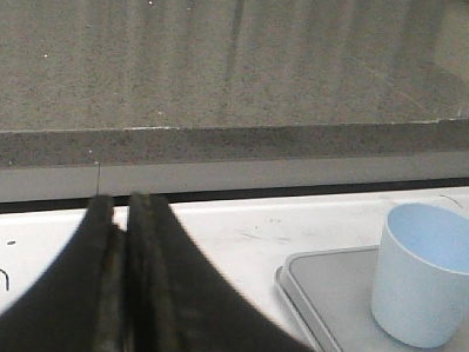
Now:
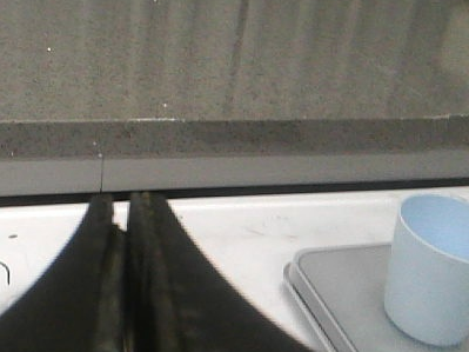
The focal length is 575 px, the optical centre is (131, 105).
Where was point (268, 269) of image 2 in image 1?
[260, 272]
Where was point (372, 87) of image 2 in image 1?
[363, 91]
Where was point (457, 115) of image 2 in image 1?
[447, 120]
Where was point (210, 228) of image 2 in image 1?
[205, 232]
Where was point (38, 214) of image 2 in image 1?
[36, 221]
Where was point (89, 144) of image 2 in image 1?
[86, 152]
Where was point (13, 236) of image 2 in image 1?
[12, 242]
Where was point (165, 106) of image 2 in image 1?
[160, 114]
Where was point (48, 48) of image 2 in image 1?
[45, 55]
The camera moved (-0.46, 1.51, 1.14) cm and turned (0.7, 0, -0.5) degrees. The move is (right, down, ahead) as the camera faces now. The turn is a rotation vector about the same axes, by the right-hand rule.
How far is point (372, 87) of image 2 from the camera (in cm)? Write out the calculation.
In image 1: (363, 91)
Lens distortion: small
With the camera's turn undone = (363, 91) rotated by (-0.7, 0, 0.5) degrees = (363, 100)
Parallax in y = 100 - 87 = 13 px
Pixels from centre = 100 - 105 = -5 px
Depth = (focal length · move down - pixels from centre · move ahead) / parallax = (575 · 1.51 - (-5) · 1.14) / 13 = (868.25 - (-5.7)) / 13 = 873.95 / 13 = 67.2 cm
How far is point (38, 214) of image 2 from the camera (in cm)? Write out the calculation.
In image 1: (36, 221)
Lens distortion: small
With the camera's turn undone = (36, 221) rotated by (-0.7, 0, 0.5) degrees = (35, 227)
Parallax in y = 227 - 214 = 13 px
Pixels from centre = 227 - 105 = 122 px
Depth = (focal length · move down - pixels from centre · move ahead) / parallax = (575 · 1.51 - 122 · 1.14) / 13 = (868.25 - 139.08) / 13 = 729.17 / 13 = 56.1 cm
